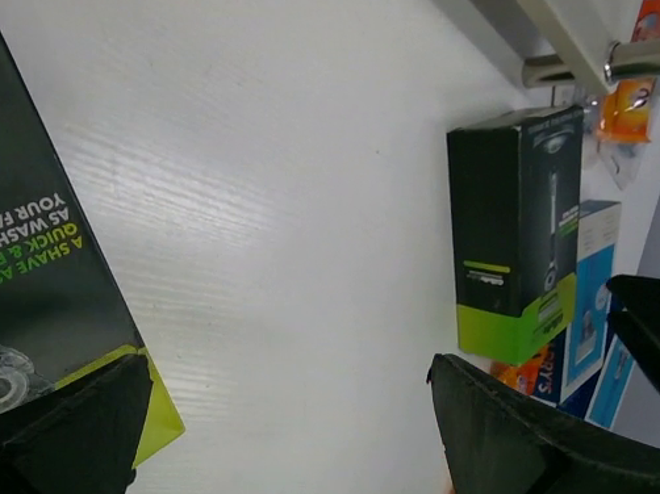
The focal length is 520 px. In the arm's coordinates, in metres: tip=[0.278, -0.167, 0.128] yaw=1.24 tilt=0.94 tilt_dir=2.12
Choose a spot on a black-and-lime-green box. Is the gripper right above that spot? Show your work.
Black-and-lime-green box: pixel (514, 163)
Spot straight below the gripper: (128, 302)
Error right in the picture ≈ 0.241 m
Error up in the picture ≈ 0.067 m
Picture right, in the arm's axes = (cos(yaw), sin(yaw)) = (cos(1.24), sin(1.24)) = (0.325, 0.946)
Picture up, in the arm's axes = (-sin(yaw), cos(yaw)) = (-0.946, 0.325)
Move = error right × picture right + error up × picture up = 0.241 × (0.325, 0.946) + 0.067 × (-0.946, 0.325) = (0.015, 0.250) m
New position = tip + move = (0.278, -0.167) + (0.015, 0.250) = (0.293, 0.083) m
Length of the move = √(0.015² + 0.250²) = 0.250 m
Lined up (within 0.02 m)? 0.250 ≥ 0.02, so no
